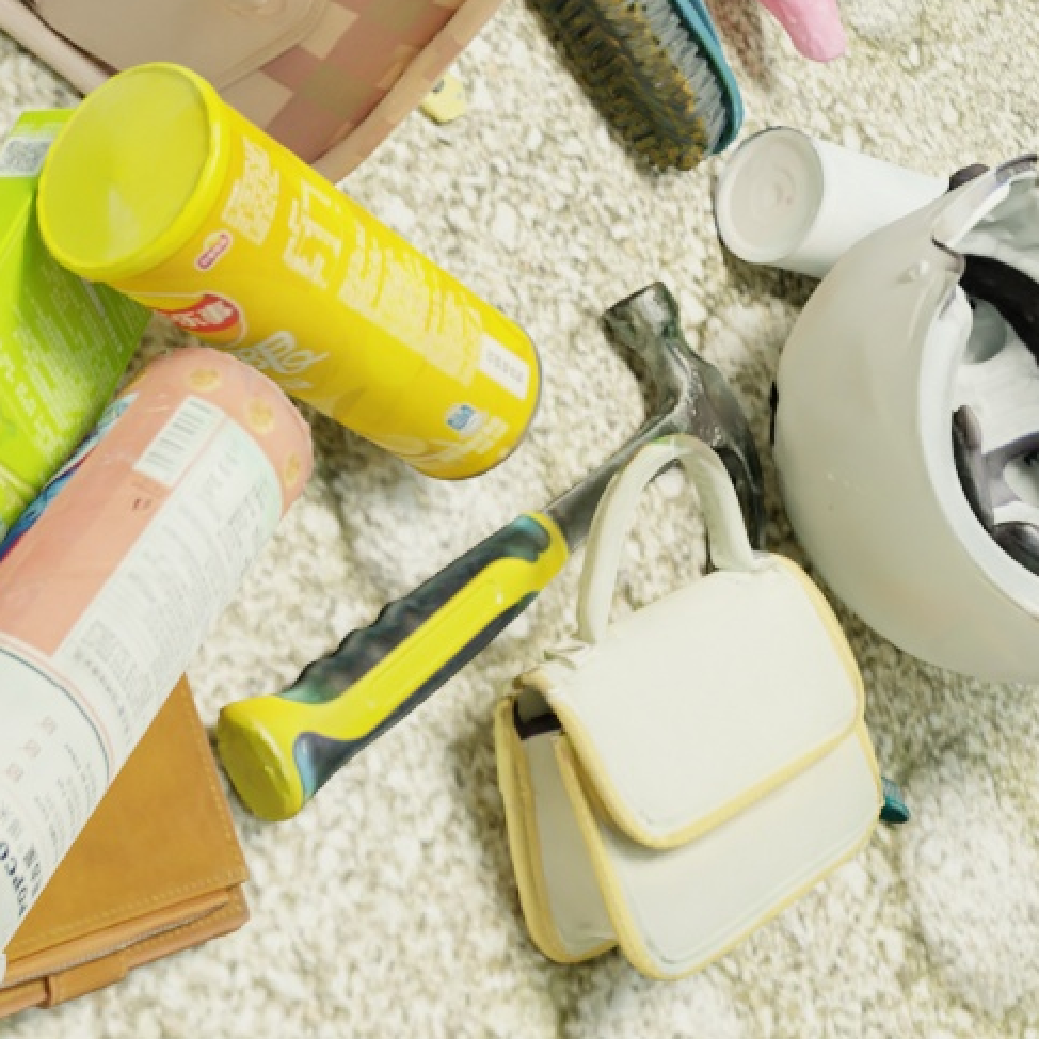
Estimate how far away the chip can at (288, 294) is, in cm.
67.2
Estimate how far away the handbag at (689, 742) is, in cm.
73.6
